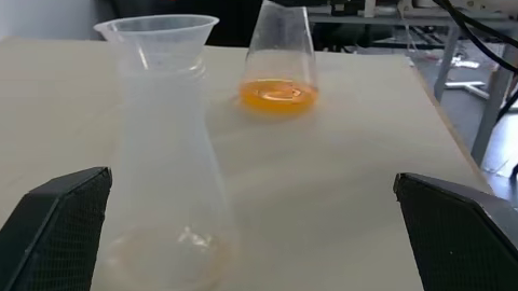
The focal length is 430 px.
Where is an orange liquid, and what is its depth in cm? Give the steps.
Position in the image: (268, 96)
Endpoints: (241, 97), (316, 97)
Span in the image = 316 - 241 = 75 px
Physical span ≈ 8.4 cm
Distance from the camera = focal length · physical span / span in the image = 430 · 8.4 / 75 = 48.2 cm
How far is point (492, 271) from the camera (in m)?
0.066
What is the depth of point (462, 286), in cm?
7.4
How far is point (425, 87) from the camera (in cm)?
57.2
